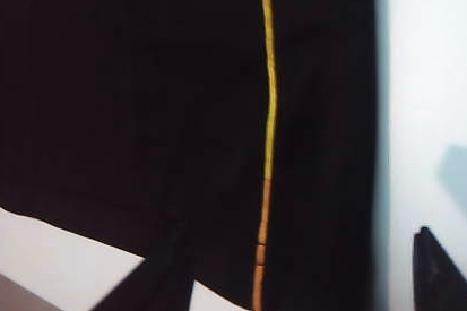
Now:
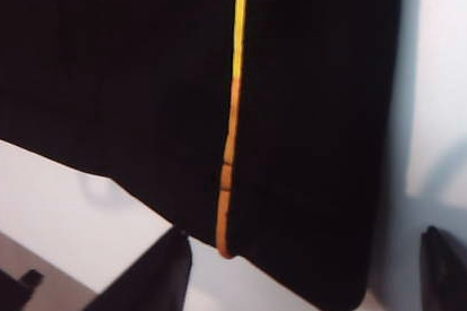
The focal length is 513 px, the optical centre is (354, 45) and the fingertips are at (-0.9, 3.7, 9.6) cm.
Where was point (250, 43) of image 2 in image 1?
[277, 154]
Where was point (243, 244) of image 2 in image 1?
[274, 306]
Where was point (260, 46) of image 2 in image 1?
[284, 156]
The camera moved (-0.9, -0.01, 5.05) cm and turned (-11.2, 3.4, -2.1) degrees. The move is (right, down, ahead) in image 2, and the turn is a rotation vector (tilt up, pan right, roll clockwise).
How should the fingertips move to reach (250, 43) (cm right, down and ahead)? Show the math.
Match in image 1: (277, 154)
Lens distortion: small
Corrected for the turn = (277, 154) rotated by (11.2, -3.4, 2.1) degrees = (245, 49)
Parallax in y = 49 - 43 = 6 px, too small to triangulate
Depth by eye ≈ 11.8 cm
Right of the camera = (x - centre x) · depth / focal length = (250 - 354) · 11.8 / 513 = -2.4 cm
Down from the camera = (y - centre y) · depth / focal length = (43 - 45) · 11.8 / 513 = 0.0 cm
Offset = (right, down, depth) - fingertips = (-2.4, 0.0, 11.8) - (-0.9, 3.7, 9.6) = (-1.5, -3.7, 2.2) cm
Between the fingers? no
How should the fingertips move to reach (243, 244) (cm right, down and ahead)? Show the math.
Match in image 1: (274, 306)
Lens distortion: small
Corrected for the turn = (274, 306) rotated by (11.2, -3.4, 2.1) degrees = (242, 189)
Parallax in y = 189 - 244 = -55 px
Pixels from centre = 189 - 45 = 144 px
Depth = (focal length · move down - pixels from centre · move ahead) / parallax = (513 · (-0.01) - 144 · 5.05) / (-55) = (-5.13 - 727.2) / (-55) = -732.33 / (-55) = 13.3 cm
Right of the camera = (x - centre x) · depth / focal length = (243 - 354) · 13.3 / 513 = -2.9 cm
Down from the camera = (y - centre y) · depth / focal length = (244 - 45) · 13.3 / 513 = 5.2 cm
Offset = (right, down, depth) - fingertips = (-2.9, 5.2, 13.3) - (-0.9, 3.7, 9.6) = (-2.0, 1.5, 3.7) cm
Between the fingers? no
